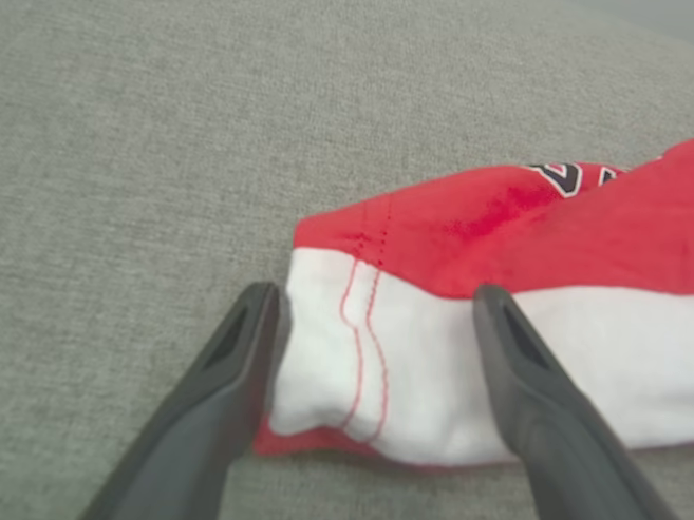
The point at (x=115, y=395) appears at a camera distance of 10.5 cm.
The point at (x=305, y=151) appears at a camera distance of 15.5 cm.
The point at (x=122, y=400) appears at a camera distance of 10.5 cm.
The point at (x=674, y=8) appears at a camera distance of 58.1 cm.
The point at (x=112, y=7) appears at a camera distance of 17.9 cm.
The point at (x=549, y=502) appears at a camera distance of 6.8 cm.
